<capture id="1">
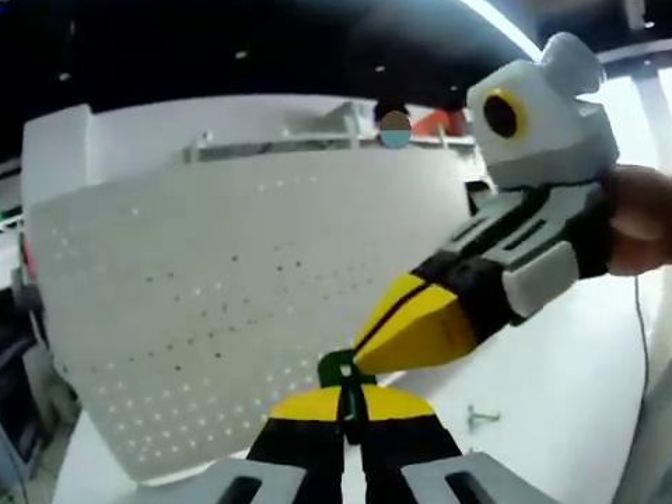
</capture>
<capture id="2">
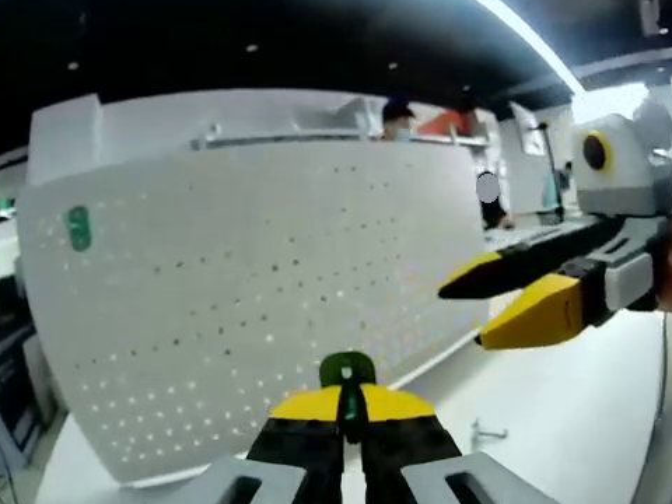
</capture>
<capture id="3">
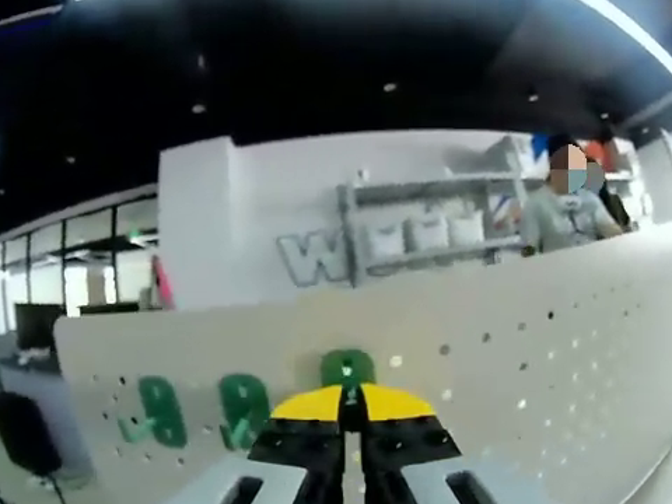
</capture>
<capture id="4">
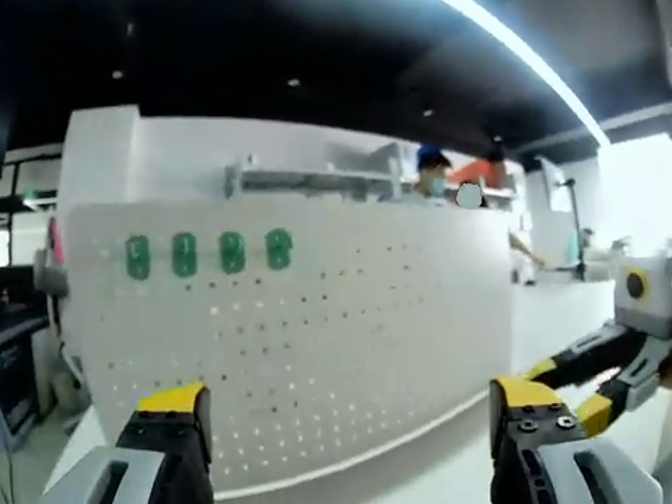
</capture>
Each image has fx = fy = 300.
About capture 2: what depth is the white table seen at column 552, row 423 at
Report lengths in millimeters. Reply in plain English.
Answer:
The white table seen at column 552, row 423 sits 237 millimetres from the camera.
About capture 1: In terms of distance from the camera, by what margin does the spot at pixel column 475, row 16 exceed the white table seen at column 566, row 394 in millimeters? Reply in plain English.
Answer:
With the white table seen at column 566, row 394 set to zero depth, the spot at pixel column 475, row 16 sits at 1910 millimetres.
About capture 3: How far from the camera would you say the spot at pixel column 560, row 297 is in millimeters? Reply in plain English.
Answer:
The camera depth at the spot at pixel column 560, row 297 is 148 millimetres.
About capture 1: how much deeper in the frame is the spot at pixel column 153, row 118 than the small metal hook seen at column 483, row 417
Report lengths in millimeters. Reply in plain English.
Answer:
Relative to the small metal hook seen at column 483, row 417, the spot at pixel column 153, row 118 is further back by 1881 millimetres.
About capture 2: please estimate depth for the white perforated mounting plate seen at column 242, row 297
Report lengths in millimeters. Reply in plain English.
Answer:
The depth of the white perforated mounting plate seen at column 242, row 297 is 309 millimetres.
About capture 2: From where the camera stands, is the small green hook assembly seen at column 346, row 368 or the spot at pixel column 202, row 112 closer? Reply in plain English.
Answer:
Comparing the small green hook assembly seen at column 346, row 368 with the spot at pixel column 202, row 112, the nearer to the camera is the small green hook assembly seen at column 346, row 368.
